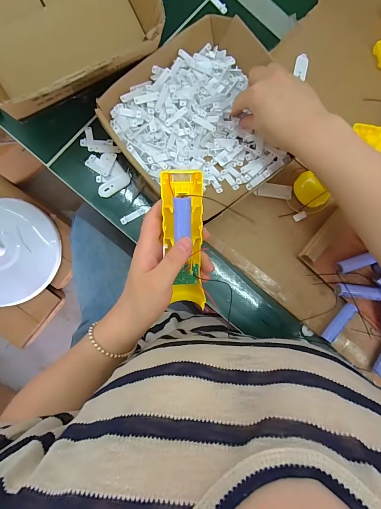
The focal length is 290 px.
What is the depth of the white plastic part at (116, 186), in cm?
42.2
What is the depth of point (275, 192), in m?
0.43
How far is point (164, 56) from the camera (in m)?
0.37
